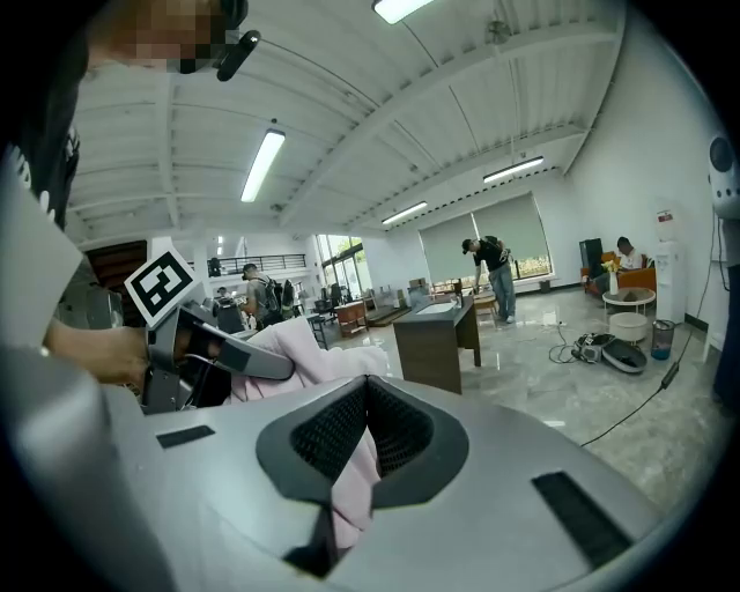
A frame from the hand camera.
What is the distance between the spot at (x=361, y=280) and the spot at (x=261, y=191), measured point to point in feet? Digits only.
12.1
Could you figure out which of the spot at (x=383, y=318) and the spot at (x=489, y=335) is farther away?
spot at (x=383, y=318)
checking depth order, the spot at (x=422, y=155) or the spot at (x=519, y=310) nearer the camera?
spot at (x=422, y=155)
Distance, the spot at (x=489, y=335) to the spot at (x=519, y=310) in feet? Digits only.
4.4
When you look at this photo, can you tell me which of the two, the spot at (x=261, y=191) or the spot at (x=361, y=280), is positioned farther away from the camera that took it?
spot at (x=361, y=280)
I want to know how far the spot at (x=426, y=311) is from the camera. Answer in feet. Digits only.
4.8
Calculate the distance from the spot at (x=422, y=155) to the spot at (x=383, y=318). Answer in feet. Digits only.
12.6
